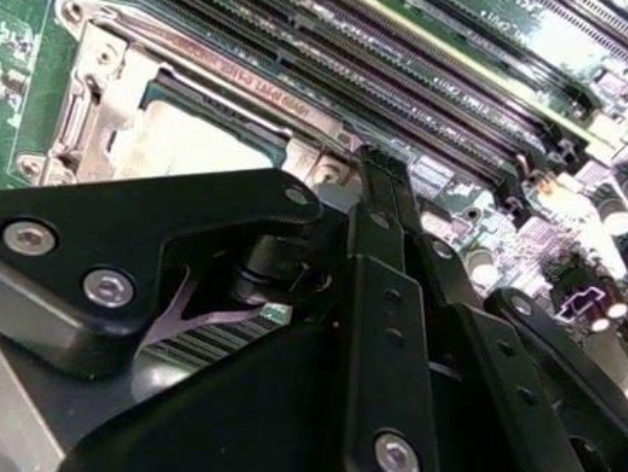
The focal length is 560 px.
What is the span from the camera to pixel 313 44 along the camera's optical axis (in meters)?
0.143

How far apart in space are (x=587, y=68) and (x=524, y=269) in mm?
67

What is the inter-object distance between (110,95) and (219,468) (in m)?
0.122

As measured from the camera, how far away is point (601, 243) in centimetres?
17.1

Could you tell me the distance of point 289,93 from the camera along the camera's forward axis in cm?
15.5

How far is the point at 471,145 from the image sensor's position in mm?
155

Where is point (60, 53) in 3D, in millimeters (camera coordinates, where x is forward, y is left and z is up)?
(156, 71, 51)

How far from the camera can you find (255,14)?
0.460 feet

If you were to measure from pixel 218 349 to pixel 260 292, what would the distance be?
111mm

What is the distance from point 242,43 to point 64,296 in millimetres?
92

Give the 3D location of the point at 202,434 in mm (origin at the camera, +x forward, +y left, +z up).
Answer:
(64, 13, -22)

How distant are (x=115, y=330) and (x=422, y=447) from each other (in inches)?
1.60

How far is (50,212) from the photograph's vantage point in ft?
0.269

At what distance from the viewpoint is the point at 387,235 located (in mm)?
119

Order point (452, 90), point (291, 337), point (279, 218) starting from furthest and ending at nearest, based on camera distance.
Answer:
point (452, 90)
point (279, 218)
point (291, 337)

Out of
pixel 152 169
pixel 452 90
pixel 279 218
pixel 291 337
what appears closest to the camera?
pixel 291 337

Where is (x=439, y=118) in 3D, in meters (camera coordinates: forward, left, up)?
(0.151, -0.034, 0.032)

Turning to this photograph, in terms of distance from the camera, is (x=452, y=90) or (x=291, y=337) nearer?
(x=291, y=337)

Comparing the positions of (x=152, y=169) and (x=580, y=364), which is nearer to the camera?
(x=580, y=364)

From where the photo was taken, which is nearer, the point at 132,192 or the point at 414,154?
the point at 132,192

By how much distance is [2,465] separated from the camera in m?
0.180

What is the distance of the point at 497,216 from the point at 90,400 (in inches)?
5.20

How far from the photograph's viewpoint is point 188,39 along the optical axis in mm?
148
